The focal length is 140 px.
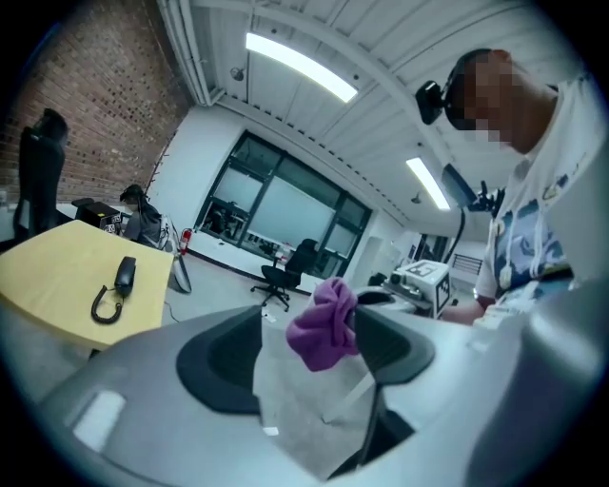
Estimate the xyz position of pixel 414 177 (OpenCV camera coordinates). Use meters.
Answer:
(1.790, -1.011, 1.956)

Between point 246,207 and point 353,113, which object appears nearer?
point 353,113

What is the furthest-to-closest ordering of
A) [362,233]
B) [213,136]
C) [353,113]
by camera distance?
[362,233]
[213,136]
[353,113]

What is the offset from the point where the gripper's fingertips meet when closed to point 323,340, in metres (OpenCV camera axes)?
(0.010, 0.061, 0.031)

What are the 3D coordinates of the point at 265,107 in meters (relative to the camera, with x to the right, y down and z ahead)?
(-0.702, -2.217, 1.870)

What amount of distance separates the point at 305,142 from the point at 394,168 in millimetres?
1633

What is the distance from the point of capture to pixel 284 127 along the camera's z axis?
2191mm

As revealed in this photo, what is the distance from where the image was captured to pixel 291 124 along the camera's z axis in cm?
211.8

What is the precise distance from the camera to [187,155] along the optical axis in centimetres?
182.1

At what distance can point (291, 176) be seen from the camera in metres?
2.838

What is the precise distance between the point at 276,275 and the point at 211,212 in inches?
69.73

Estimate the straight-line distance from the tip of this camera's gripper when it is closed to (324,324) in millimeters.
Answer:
58

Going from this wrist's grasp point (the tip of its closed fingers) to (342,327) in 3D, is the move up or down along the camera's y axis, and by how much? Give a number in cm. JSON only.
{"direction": "down", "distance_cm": 4.5}

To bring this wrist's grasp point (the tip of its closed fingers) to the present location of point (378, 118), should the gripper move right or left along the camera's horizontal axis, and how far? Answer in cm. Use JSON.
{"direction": "right", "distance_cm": 86.5}

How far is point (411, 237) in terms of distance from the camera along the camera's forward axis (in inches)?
149.02

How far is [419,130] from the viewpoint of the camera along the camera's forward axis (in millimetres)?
1178

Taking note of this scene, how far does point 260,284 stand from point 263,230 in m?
1.041

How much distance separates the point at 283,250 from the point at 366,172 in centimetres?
227.2

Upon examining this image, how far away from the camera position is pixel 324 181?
3092 mm

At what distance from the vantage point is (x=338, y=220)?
3.251 meters

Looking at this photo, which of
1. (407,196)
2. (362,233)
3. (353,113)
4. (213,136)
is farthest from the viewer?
(362,233)

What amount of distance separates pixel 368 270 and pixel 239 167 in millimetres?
3354

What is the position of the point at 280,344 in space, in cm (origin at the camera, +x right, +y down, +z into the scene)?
(-26.5, 107.5, 123.7)

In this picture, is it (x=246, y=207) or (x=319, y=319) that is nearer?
(x=319, y=319)

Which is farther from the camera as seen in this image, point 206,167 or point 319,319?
point 206,167

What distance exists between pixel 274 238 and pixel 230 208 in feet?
3.371

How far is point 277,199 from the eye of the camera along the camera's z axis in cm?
276.2
